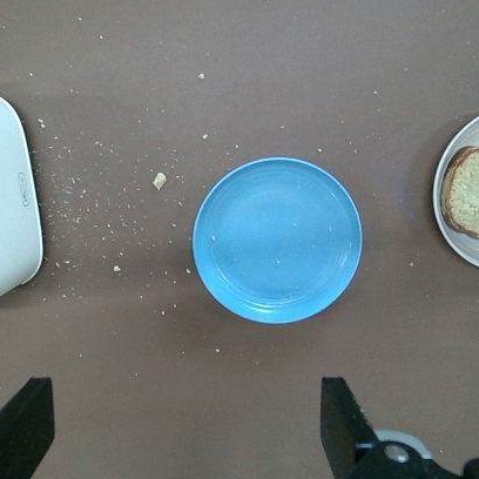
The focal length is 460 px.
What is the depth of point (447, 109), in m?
0.53
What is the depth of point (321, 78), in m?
0.53
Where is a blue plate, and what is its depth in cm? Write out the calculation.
Position in the image: (277, 233)
Endpoints: (193, 240), (361, 240)
Apparent size = 361 − 193 = 168 px
True size ≈ 19.7 cm
Depth = focal length × true size ÷ apparent size = 460 × 19.7 ÷ 168 = 53.9 cm
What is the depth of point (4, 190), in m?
0.46
